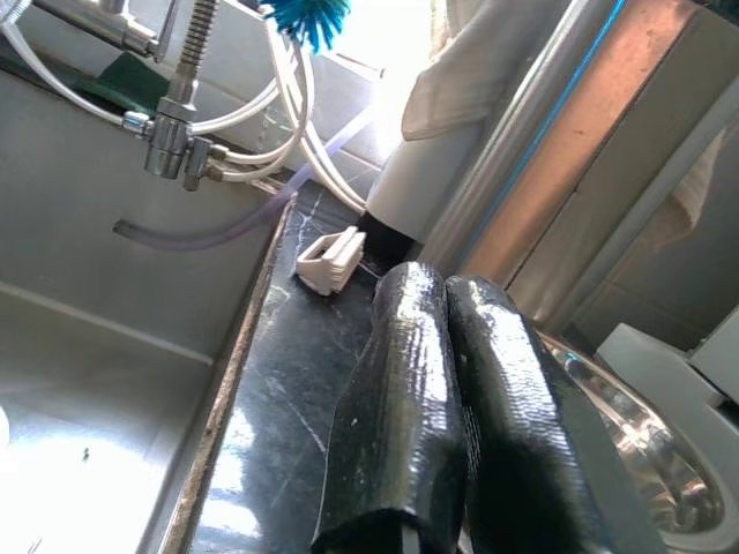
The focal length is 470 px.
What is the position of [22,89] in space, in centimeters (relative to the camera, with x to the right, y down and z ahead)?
(-30.7, -15.8, 40.5)

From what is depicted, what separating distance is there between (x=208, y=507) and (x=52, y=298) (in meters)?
0.462

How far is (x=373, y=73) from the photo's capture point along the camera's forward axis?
1.592 feet

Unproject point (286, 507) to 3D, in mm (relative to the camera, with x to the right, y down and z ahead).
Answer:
(-28, 81, 155)

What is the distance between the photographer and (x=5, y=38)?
1.253 feet

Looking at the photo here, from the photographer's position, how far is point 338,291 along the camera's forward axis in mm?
304

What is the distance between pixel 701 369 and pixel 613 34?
35.2cm

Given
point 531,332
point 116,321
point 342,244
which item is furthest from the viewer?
point 116,321

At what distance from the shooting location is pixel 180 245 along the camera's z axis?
0.475 m

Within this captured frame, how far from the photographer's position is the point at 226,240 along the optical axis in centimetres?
47.4

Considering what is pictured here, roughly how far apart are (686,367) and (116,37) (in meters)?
0.613

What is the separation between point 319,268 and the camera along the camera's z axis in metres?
0.299

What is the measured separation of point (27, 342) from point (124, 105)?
9.97 inches

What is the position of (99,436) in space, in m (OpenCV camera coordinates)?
(-0.242, 0.151, 0.410)

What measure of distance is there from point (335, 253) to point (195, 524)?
19.0 cm

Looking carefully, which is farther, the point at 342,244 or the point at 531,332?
the point at 342,244

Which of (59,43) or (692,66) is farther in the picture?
(59,43)

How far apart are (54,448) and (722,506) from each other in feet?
1.505

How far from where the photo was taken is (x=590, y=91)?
249 mm

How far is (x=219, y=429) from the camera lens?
173mm

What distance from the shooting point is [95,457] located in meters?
0.393

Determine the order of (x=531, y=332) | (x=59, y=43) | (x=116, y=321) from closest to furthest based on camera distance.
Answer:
(x=531, y=332) → (x=59, y=43) → (x=116, y=321)

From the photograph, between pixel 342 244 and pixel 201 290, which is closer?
pixel 342 244
